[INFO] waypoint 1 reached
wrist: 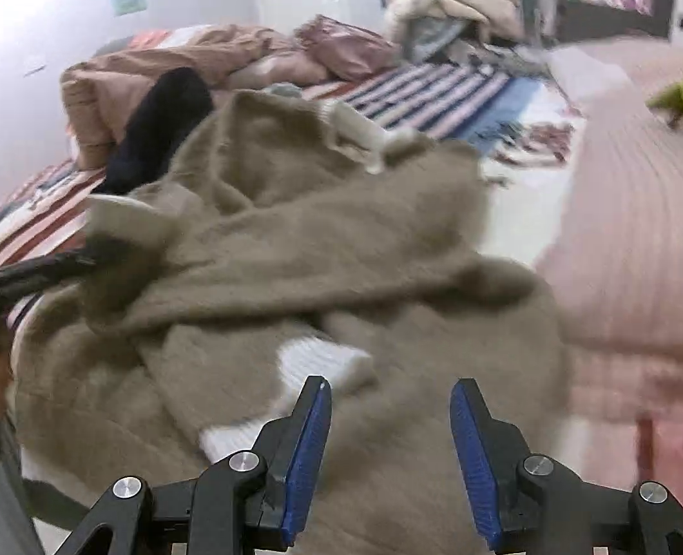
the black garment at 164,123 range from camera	19.6 inches.
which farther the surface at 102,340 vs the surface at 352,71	The surface at 352,71.
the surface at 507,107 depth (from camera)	28.2 inches.
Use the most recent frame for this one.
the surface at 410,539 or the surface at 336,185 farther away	The surface at 336,185.
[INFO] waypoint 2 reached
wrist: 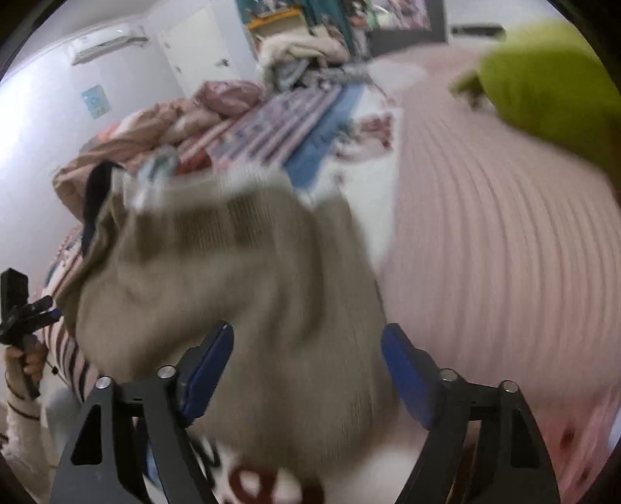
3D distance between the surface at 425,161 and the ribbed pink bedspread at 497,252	5.6 inches.
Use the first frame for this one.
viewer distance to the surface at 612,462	6.0 inches.
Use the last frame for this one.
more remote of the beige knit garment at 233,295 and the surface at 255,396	The beige knit garment at 233,295.
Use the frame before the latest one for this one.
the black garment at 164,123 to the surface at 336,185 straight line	10.9 inches.
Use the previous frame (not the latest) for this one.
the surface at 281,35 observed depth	48.1 inches.
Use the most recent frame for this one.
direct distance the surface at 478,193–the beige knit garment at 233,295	7.9 inches.
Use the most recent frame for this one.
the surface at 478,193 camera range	5.2 inches.
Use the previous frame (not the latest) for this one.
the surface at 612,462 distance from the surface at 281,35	58.3 inches.
